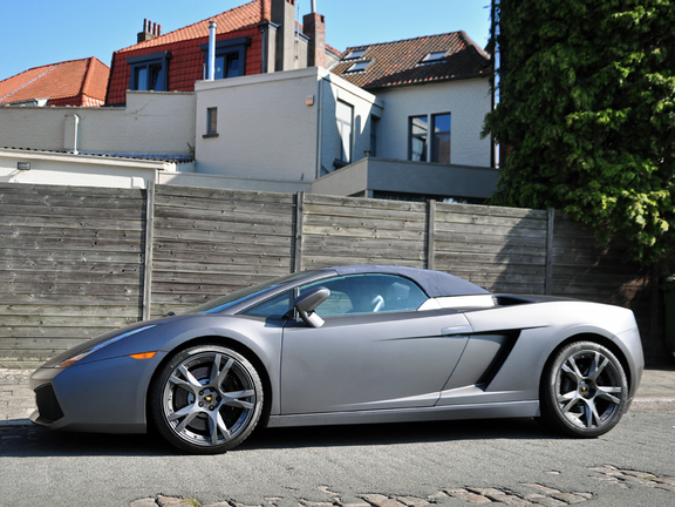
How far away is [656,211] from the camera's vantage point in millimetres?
9572

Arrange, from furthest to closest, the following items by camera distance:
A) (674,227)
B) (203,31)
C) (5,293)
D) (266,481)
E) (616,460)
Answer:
(203,31) → (674,227) → (5,293) → (616,460) → (266,481)

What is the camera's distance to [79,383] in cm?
429

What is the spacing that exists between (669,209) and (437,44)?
648 inches

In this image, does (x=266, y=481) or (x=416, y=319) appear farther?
(x=416, y=319)

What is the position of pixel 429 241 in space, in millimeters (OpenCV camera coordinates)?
(1246, -167, 9182)

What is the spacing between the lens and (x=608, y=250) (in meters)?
10.3

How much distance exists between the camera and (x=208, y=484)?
3743 millimetres

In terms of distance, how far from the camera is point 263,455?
444 centimetres

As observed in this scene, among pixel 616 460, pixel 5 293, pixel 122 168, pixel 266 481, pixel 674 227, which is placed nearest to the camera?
pixel 266 481

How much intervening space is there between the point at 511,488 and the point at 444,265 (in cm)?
562

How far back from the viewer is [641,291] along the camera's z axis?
10.4m

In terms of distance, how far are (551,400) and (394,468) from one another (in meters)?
1.55

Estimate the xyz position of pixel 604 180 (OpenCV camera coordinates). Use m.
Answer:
(3.86, -1.06, 9.86)

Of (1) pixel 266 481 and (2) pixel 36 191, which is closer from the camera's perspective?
(1) pixel 266 481

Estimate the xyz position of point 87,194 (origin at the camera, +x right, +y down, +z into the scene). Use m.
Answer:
(-2.92, -0.69, 7.84)

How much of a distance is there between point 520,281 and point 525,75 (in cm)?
341

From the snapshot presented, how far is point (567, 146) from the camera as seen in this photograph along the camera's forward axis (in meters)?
10.3

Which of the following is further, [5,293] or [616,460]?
[5,293]

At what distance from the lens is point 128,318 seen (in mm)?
7954

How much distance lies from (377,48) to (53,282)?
20.7 meters

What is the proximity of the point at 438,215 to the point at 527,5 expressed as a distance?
4.29 meters

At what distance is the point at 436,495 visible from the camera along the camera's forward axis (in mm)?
3642
